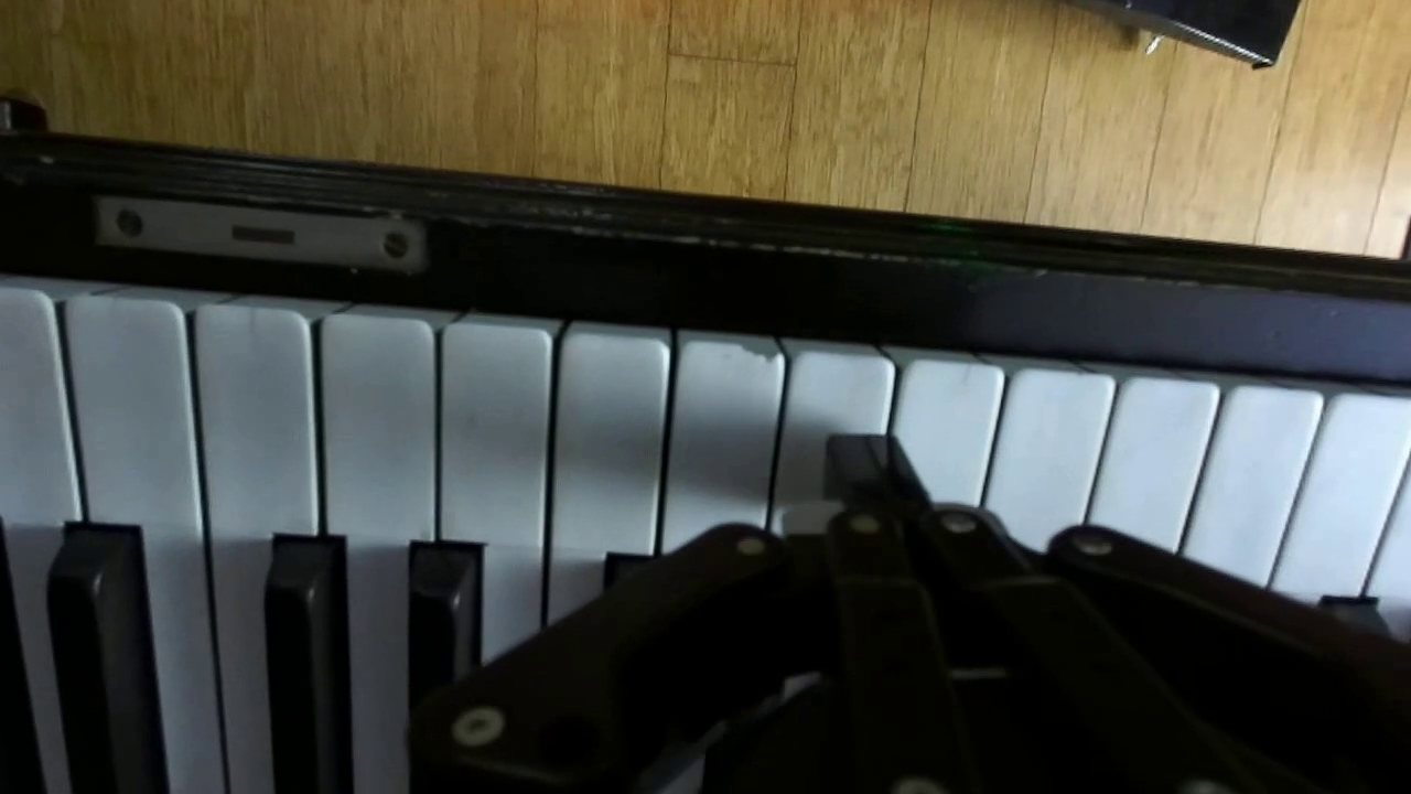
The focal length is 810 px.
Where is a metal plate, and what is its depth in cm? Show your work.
Pixel: (264, 234)
Opposite edges: (96, 218), (425, 248)
Size in pixels = √((425 − 96)² + (248 − 218)²) = 330 px
Actual size ≈ 6.8 cm
Distance from the camera = focal length × actual size ÷ size in pixels = 810 × 6.8 ÷ 330 = 16.7 cm
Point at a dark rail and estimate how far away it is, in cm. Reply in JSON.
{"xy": [684, 270], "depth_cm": 17.7}
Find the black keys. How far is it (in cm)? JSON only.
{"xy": [310, 652], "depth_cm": 16.4}
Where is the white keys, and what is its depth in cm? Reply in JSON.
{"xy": [381, 431], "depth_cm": 16.3}
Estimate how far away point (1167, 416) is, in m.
0.171
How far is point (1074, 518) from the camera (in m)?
0.176
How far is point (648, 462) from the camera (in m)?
0.168
